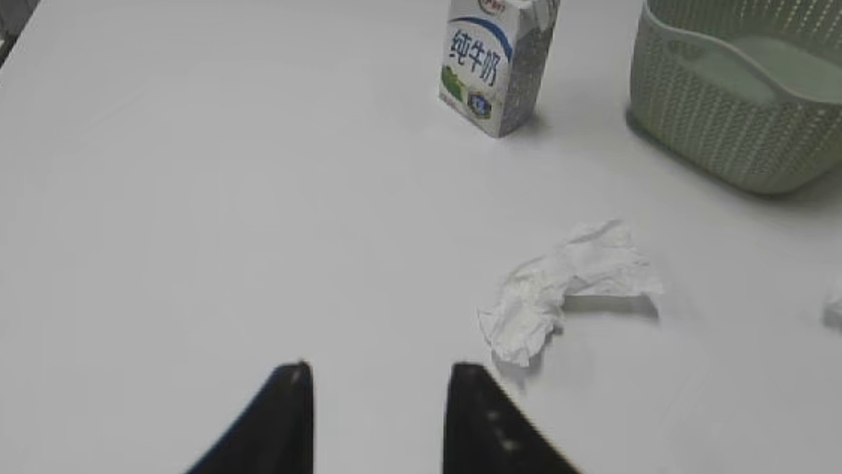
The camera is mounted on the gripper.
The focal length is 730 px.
Query: If one sentence says the sage-green basket at (737, 62) is not left of centre and another says the sage-green basket at (737, 62) is not right of centre, which sentence is wrong, the second or the first?
A) the second B) the first
Result: A) the second
Query: Dragging the white waste paper wad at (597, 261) to the left in the image: away from the centre or toward the centre?
A) toward the centre B) away from the centre
Result: A) toward the centre
Query: With the camera's leftward direction counted as positive, is the sideways correction the gripper needs to line up with the white waste paper wad negative or positive?
A) negative B) positive
Result: A) negative
